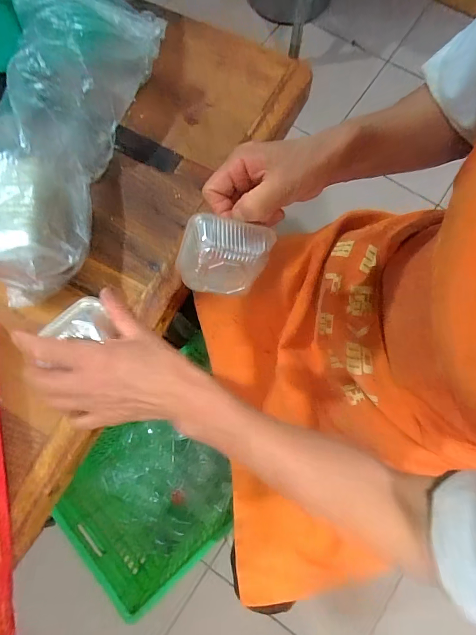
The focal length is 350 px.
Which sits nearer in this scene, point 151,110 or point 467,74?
point 467,74

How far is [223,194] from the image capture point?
275 millimetres

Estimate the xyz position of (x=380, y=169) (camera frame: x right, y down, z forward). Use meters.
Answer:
(0.135, -0.140, 0.336)

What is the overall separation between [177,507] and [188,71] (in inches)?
33.02

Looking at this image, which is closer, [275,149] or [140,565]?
[275,149]

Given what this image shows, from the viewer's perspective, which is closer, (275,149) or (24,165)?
(275,149)

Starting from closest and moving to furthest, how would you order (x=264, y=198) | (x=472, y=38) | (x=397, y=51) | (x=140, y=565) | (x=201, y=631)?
(x=264, y=198)
(x=472, y=38)
(x=140, y=565)
(x=201, y=631)
(x=397, y=51)

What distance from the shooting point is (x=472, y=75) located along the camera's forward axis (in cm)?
27.5

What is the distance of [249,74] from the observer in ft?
1.400

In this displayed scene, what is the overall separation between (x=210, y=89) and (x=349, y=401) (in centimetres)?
42.0

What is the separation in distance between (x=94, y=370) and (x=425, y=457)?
0.387 metres

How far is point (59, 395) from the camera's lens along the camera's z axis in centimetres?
27.2

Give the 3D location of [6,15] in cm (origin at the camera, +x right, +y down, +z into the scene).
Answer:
(-24.8, -32.3, 38.7)

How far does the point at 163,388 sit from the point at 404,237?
0.350 m

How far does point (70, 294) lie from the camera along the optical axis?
37.5 centimetres

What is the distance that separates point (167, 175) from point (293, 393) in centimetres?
30.6

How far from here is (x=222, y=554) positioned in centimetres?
91.9

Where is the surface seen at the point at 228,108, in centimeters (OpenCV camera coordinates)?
(-1.1, -24.5, 41.8)

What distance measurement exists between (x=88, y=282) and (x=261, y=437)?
244 mm

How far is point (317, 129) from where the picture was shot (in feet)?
4.599

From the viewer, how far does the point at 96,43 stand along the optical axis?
34.3cm

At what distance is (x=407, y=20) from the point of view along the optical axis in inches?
48.53

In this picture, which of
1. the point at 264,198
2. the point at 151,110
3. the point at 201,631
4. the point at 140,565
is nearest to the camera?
the point at 264,198
